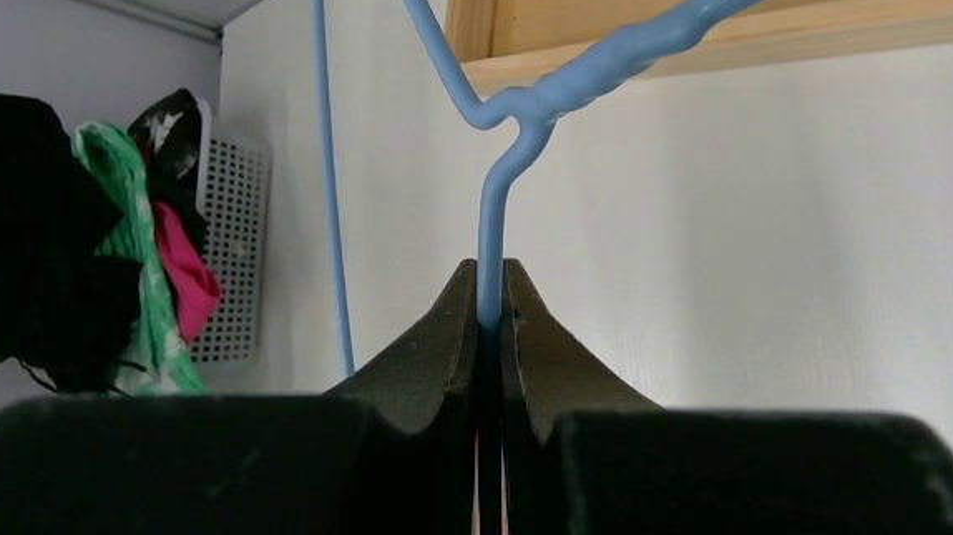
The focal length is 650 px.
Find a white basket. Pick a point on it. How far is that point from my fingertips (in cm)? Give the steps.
Where the fingertips would meet: pixel (491, 270), depth ≈ 14.9 cm
White basket: pixel (233, 163), depth ≈ 76.7 cm
Ahead = object depth - fingertip depth = 76.7 - 14.9 = 61.8 cm
Right of the fingertips ≈ -32.1 cm
Down from the fingertips ≈ -4.2 cm
Straight-line distance = sqrt(ahead^2 + right^2 + down^2) = sqrt(61.8^2 + (-32.1)^2 + (-4.2)^2) = 69.8 cm
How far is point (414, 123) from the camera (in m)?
0.657
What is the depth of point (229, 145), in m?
0.764
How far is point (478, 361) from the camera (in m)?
0.093
